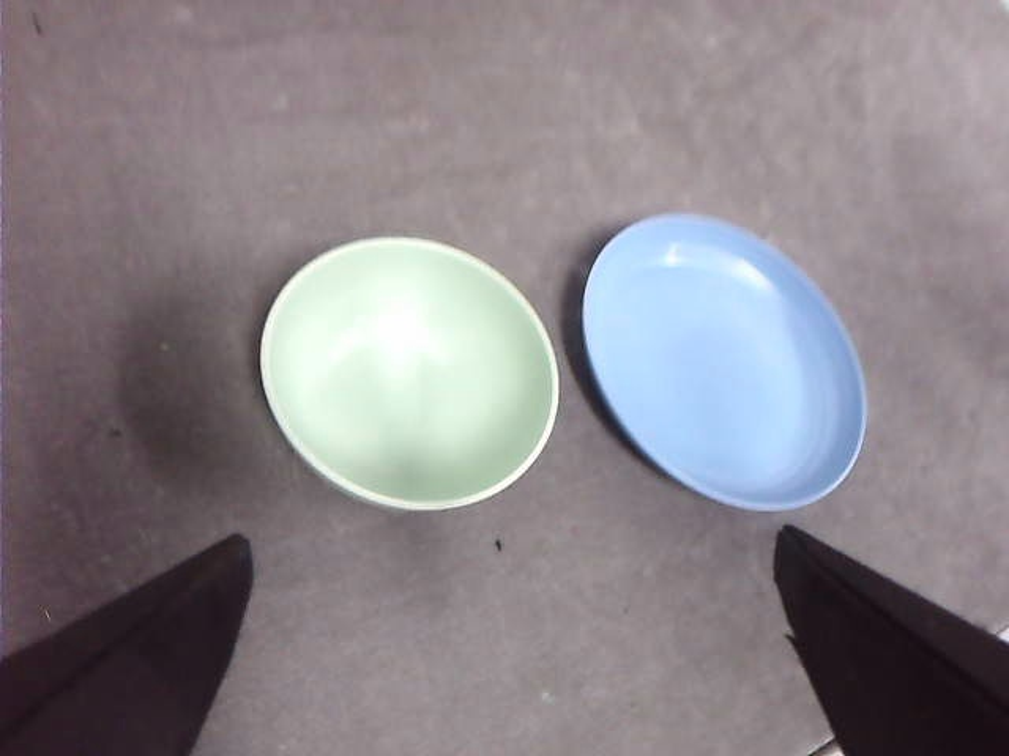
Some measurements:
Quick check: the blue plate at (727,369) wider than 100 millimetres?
yes
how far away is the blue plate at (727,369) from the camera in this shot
about 456 millimetres
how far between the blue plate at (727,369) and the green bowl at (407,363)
about 208 millimetres
